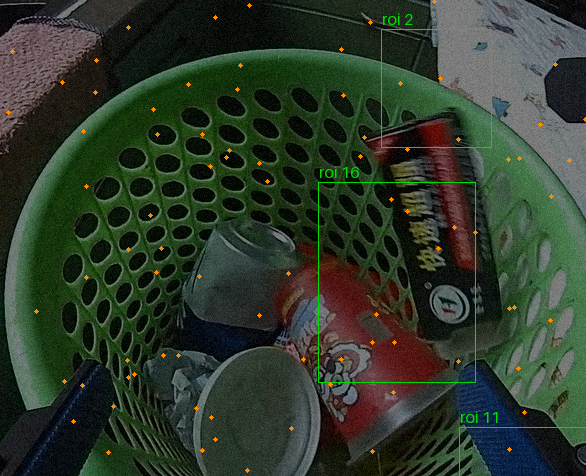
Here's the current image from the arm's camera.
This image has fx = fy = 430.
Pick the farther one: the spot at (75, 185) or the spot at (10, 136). The spot at (10, 136).
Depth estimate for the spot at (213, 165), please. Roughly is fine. 10 inches.
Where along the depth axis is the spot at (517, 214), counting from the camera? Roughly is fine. 9 inches.
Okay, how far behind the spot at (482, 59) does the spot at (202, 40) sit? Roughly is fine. 8 inches.
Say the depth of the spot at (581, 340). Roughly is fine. 6 inches.
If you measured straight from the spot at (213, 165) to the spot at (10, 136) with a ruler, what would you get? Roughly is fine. 5 inches.
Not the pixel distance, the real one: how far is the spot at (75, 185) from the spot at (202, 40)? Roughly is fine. 18 inches.
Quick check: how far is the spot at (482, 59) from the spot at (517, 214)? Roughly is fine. 8 inches.
